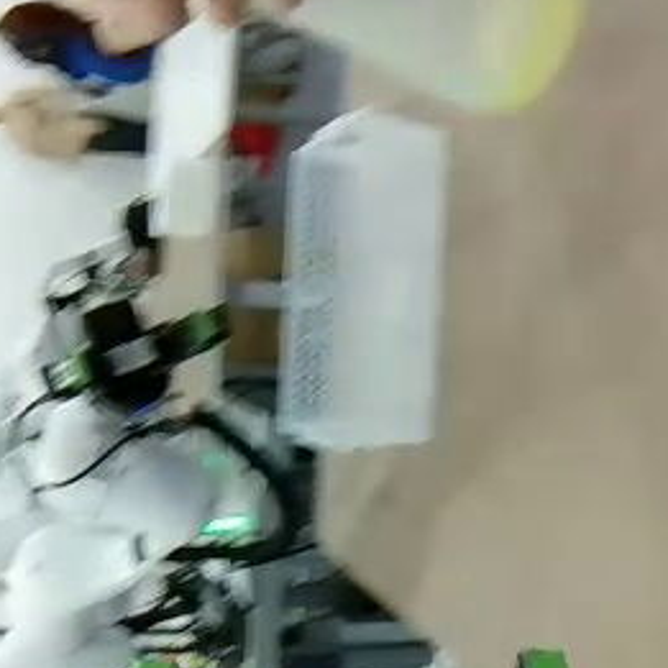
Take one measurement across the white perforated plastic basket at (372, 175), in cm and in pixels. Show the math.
Real span: about 27.7 cm
Edges: (355, 447), (371, 110)
Span in the image = sqrt((371 - 355)^2 + (447 - 110)^2) = 337 px
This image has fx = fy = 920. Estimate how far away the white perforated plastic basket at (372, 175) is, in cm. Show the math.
Depth = focal length * real span / span in the image = 920 * 27.7 / 337 = 75.6 cm
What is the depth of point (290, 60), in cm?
450.3
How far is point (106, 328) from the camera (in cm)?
72.4
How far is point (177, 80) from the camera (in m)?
2.284
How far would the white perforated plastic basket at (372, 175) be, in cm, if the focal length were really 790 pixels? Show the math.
Depth = focal length * real span / span in the image = 790 * 27.7 / 337 = 64.9 cm
